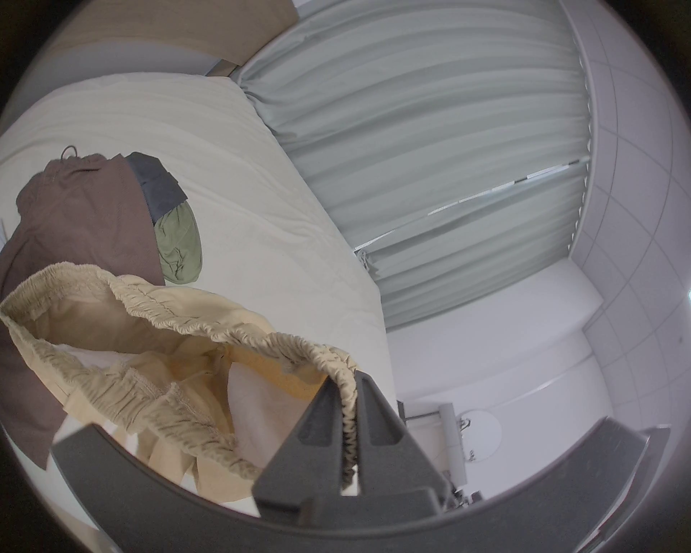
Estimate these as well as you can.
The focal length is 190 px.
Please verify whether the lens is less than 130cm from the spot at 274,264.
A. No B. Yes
B
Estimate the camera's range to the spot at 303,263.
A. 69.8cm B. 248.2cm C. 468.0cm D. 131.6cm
A
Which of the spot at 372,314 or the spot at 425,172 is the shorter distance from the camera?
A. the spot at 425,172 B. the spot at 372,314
A
